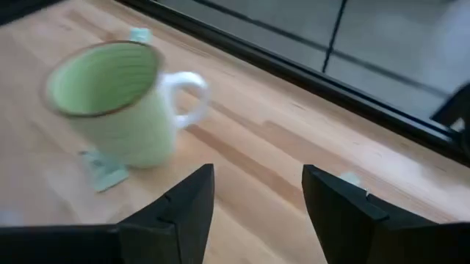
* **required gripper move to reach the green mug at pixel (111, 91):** Left 126 millimeters, up 16 millimeters and forward 118 millimeters.
